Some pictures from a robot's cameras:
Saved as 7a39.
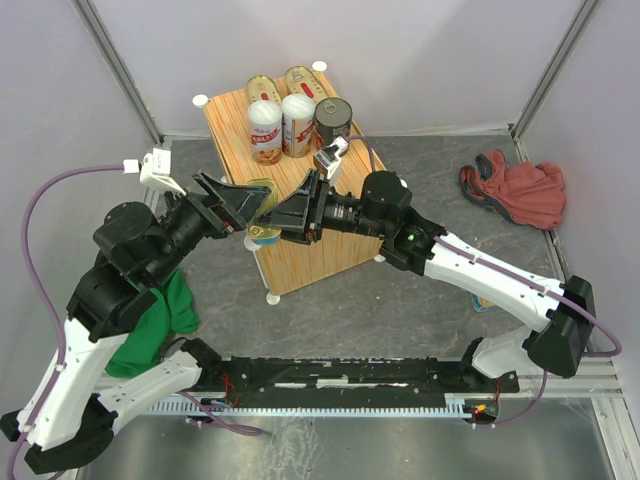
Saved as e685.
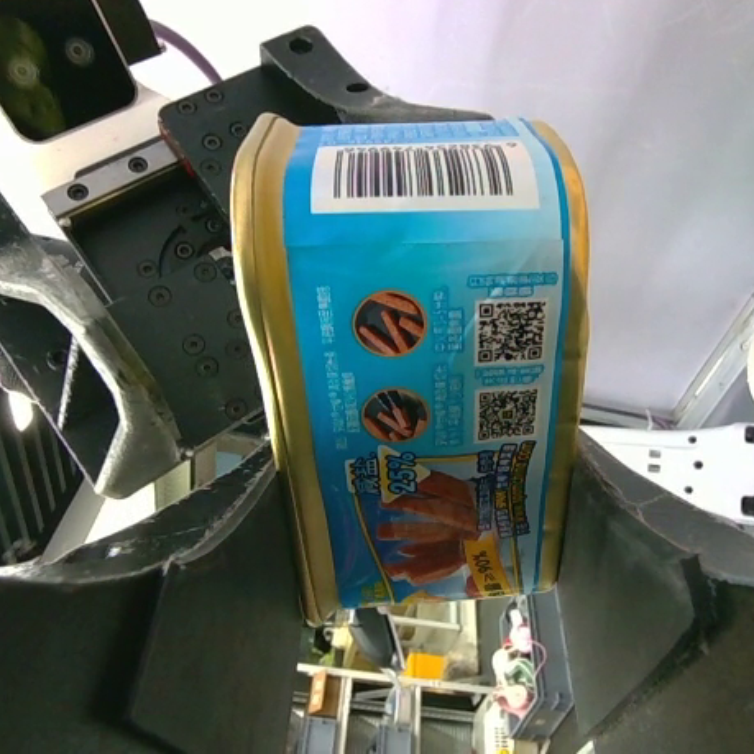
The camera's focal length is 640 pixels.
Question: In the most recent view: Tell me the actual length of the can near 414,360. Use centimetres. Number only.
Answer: 8.8

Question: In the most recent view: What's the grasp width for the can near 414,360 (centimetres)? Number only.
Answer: 5.1

